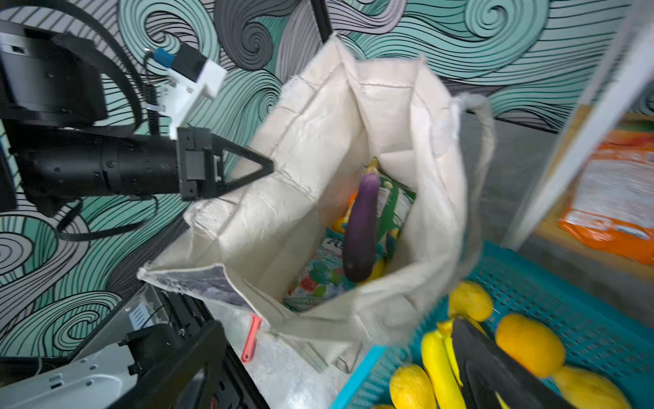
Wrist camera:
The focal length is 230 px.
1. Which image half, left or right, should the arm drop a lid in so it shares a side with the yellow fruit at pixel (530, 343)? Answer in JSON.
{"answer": "right"}
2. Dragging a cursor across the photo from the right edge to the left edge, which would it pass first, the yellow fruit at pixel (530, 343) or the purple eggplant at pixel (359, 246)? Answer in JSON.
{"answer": "the yellow fruit"}
